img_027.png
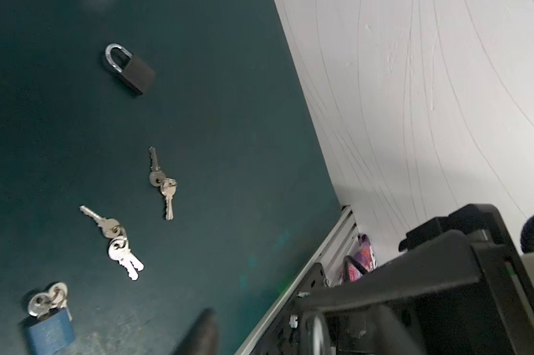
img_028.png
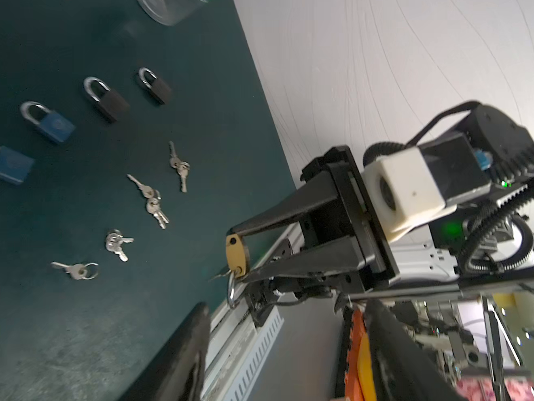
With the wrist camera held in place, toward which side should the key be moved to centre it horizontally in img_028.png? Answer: right
